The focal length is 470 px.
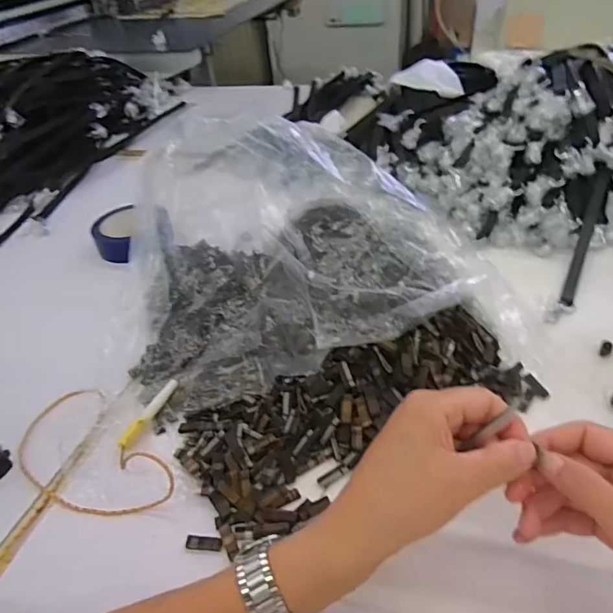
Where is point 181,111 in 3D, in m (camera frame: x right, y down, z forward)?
(-0.306, -0.477, 1.163)

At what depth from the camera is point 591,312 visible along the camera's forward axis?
1.784 feet

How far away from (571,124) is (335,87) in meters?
0.63

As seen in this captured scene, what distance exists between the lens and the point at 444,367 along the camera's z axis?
469 mm

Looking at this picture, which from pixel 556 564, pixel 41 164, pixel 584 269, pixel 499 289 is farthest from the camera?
pixel 41 164

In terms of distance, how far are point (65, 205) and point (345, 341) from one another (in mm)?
658

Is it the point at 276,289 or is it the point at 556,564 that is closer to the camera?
the point at 556,564

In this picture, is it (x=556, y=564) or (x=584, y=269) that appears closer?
(x=556, y=564)

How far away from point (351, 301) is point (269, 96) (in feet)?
2.88

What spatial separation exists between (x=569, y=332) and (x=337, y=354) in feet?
0.88

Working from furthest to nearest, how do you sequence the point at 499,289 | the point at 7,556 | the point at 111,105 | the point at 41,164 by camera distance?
the point at 111,105 → the point at 41,164 → the point at 499,289 → the point at 7,556

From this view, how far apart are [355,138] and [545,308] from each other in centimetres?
47.8

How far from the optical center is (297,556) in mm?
284

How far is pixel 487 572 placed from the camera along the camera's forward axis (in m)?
0.35

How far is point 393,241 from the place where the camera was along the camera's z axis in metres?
0.54

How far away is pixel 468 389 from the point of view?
0.33m

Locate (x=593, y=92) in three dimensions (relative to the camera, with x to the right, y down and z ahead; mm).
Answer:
(409, -305, 676)

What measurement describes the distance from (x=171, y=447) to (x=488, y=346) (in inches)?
13.08

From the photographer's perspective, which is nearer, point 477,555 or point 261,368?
point 477,555

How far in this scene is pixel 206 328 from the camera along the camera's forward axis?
21.73 inches

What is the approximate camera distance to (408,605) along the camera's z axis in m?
0.35

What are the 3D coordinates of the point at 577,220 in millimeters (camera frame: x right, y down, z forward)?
(367, -116, 642)

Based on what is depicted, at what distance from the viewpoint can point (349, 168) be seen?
56.5cm
